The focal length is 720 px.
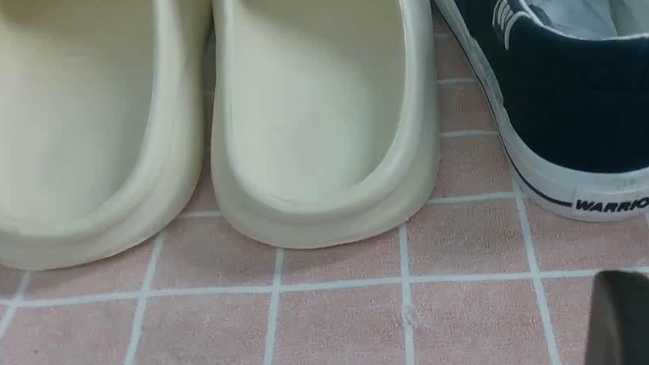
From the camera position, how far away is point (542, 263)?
0.906 feet

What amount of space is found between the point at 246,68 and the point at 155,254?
3.63 inches

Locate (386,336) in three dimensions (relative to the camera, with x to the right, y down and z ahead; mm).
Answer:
(22, 55, 262)

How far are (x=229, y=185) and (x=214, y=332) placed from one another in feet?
0.186

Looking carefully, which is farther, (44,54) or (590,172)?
(44,54)

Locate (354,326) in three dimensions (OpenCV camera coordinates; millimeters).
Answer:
(11, 52, 267)

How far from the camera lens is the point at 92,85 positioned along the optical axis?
354 mm

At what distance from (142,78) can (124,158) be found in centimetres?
5.3

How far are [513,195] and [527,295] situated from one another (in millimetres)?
51

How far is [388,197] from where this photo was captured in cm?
27.8

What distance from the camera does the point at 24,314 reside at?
11.35 inches

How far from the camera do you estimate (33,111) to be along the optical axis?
34.2 cm

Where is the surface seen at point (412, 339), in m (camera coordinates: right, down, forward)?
(0.032, 0.056, 0.260)

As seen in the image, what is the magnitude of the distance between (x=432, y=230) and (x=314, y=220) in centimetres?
5.1

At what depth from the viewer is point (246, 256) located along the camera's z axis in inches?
11.64

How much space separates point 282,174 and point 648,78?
0.145 m

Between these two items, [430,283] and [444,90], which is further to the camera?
[444,90]

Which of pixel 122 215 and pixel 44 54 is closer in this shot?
pixel 122 215

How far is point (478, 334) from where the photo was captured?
258 millimetres

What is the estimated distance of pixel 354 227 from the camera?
0.916 feet

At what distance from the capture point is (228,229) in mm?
306
